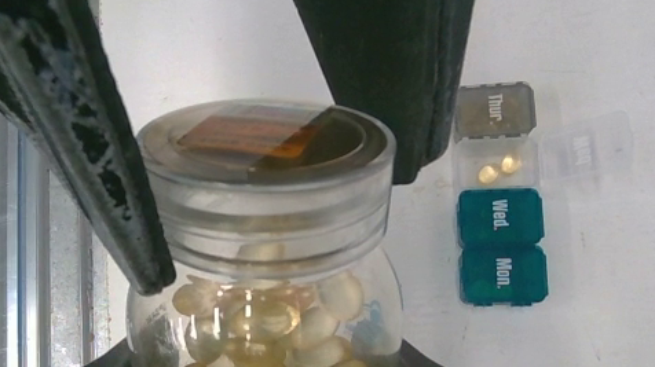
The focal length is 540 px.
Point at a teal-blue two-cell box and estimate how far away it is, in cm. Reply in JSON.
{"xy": [494, 217], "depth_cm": 26.5}
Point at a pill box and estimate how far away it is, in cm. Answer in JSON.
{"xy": [509, 274], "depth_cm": 25.9}
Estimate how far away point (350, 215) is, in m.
0.074
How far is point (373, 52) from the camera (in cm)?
8.3
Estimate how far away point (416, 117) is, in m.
0.082
